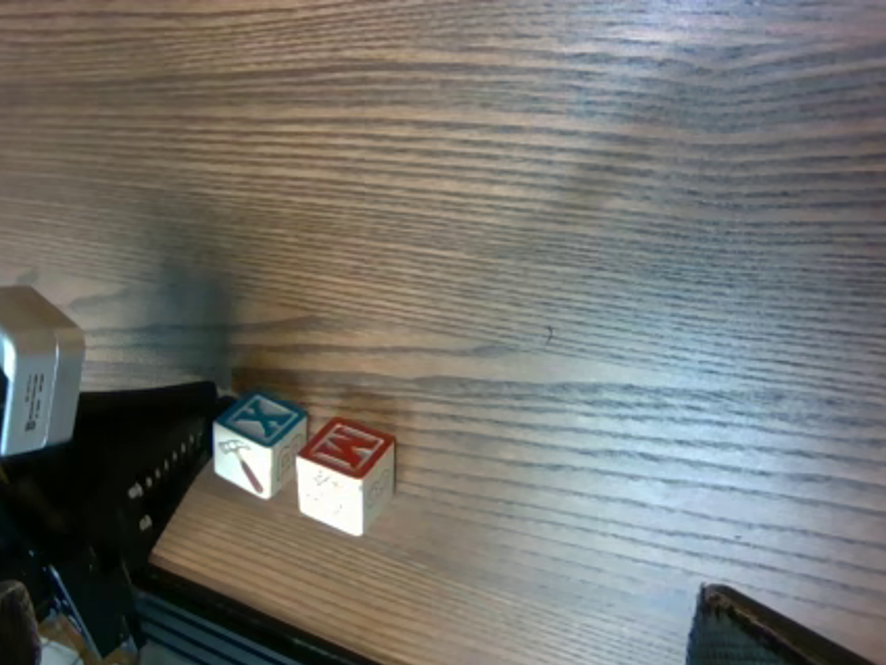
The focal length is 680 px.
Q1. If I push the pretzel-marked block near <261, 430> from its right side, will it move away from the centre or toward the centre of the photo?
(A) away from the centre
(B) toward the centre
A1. A

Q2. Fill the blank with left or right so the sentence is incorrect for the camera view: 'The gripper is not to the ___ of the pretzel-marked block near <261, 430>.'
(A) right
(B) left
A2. A

